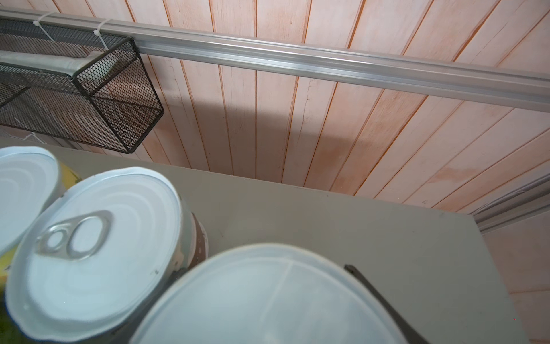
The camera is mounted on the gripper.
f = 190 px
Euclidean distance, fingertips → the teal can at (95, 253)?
I estimate 3.1in.

